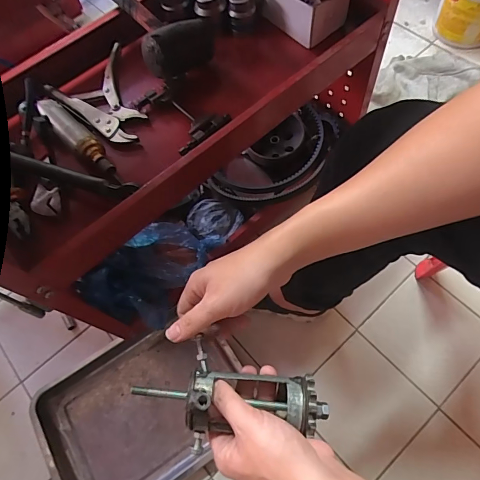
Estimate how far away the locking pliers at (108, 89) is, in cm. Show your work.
Edge pixels: (44, 86), (138, 140)
Real span across the view ≈ 17.4 cm
Span in the image = √((138 − 44)² + (140 − 86)²) = 108 px
Focal length ≈ 370 px
Distance = focal length × real span / span in the image = 370 × 17.4 / 108 = 59.6 cm
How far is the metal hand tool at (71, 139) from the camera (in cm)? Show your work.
Edge pixels: (37, 101), (115, 172)
Real span across the view ≈ 15.4 cm
Span in the image = √((115 − 37)² + (172 − 101)²) = 105 px
Distance = focal length × real span / span in the image = 370 × 15.4 / 105 = 54.3 cm
